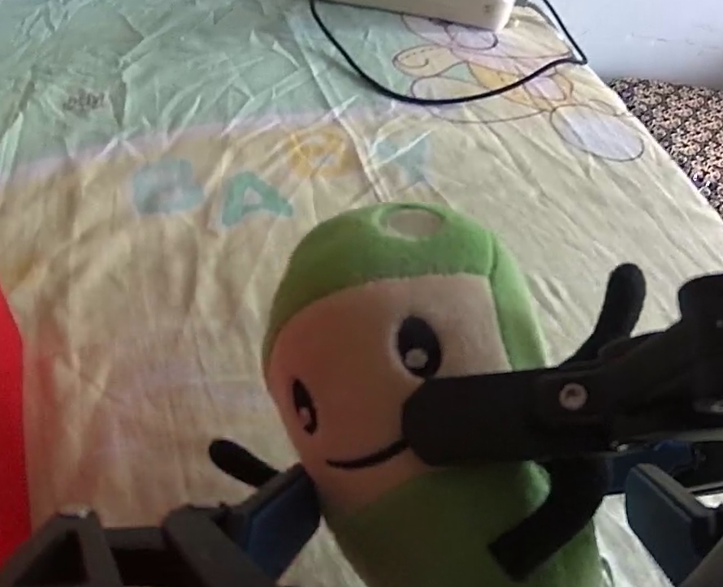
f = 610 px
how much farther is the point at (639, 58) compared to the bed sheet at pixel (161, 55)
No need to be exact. 14 in
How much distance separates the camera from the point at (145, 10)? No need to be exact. 17 in
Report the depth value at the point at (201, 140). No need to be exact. 13 in
